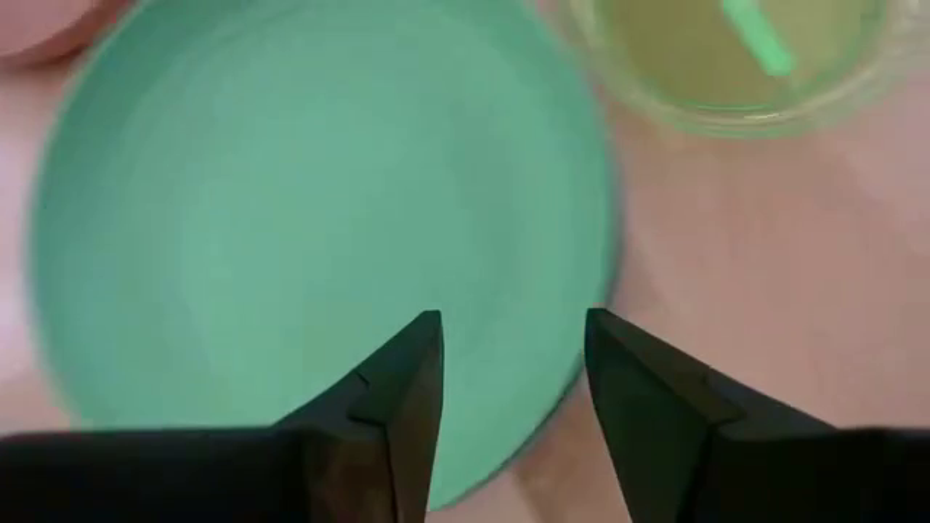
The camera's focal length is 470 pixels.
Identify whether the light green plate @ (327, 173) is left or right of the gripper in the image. Confirmed: left.
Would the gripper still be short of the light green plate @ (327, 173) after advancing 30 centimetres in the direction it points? nope
